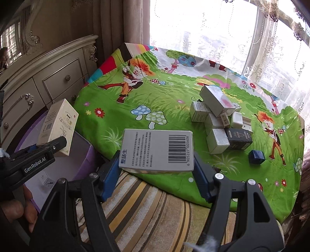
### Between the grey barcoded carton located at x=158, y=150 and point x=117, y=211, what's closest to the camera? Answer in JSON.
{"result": "grey barcoded carton located at x=158, y=150"}

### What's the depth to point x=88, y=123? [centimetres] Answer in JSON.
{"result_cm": 26.7}

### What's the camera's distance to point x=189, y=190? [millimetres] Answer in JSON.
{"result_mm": 187}

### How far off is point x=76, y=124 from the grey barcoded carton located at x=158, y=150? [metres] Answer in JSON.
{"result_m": 0.275}

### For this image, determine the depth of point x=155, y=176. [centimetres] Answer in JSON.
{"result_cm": 20.4}

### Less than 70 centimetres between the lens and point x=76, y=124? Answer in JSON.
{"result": true}

